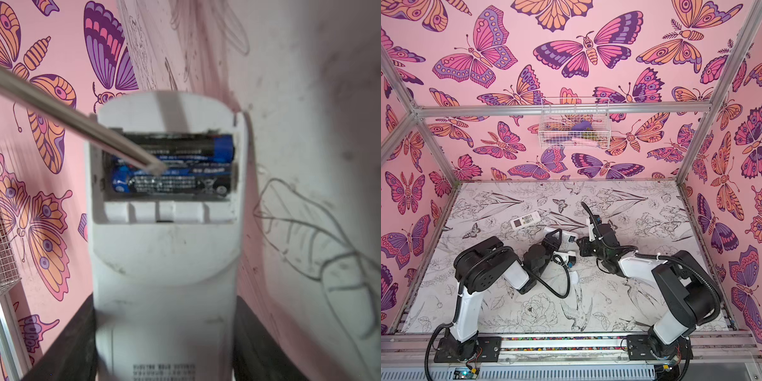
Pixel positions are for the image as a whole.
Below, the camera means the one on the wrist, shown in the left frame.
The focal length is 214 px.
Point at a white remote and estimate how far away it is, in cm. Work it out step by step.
Position in the image: (166, 264)
Edges: (88, 236), (242, 236)
Size in pixels = 242 - 88 = 154 px
Actual size ≈ 5.3 cm
Distance = focal length * actual size / size in pixels = 214 * 5.3 / 154 = 7.4 cm
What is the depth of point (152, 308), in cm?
7.9
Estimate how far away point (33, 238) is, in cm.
46.7
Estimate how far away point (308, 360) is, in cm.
7.7
